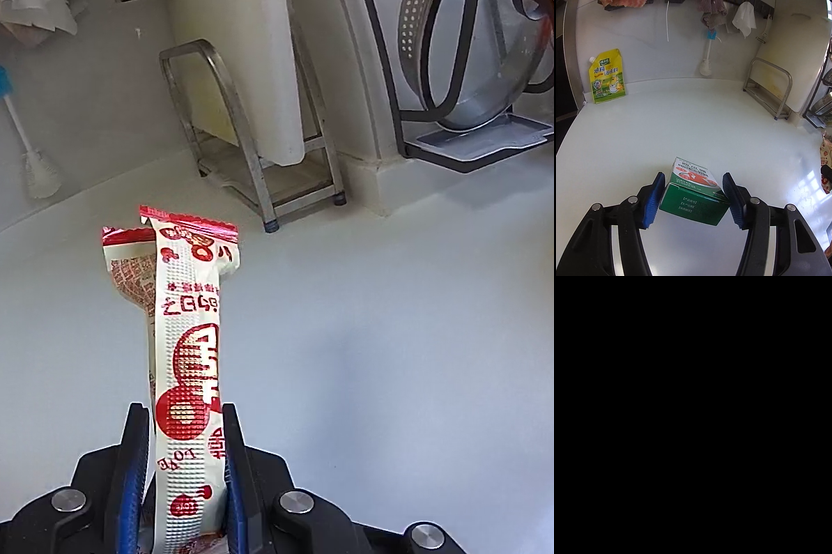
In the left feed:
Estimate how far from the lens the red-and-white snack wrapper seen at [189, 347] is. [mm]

Looks like 95 millimetres.

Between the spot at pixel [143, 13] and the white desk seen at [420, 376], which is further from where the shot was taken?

The spot at pixel [143, 13] lies farther out.

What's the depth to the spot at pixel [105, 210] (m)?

The camera is 0.508 metres from the spot at pixel [105, 210].

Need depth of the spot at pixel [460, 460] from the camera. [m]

I'd estimate 0.165 metres.

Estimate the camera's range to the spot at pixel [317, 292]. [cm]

That's 28.6 centimetres.

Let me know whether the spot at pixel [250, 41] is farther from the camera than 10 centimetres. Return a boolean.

True

